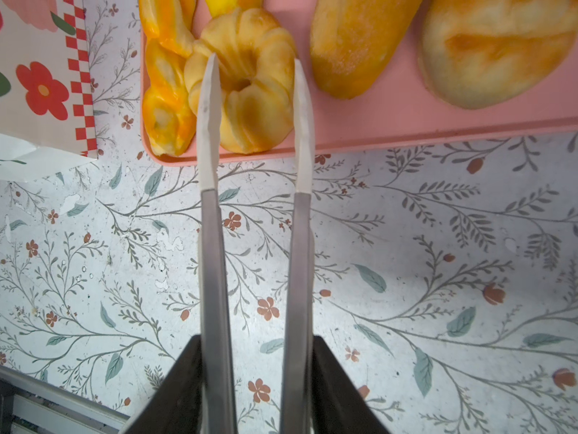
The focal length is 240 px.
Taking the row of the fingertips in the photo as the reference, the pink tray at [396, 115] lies above it.
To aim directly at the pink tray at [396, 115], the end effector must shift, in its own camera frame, up.
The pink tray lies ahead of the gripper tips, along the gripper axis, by 12.2 cm.
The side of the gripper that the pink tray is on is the right.
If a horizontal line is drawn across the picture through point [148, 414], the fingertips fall above it.
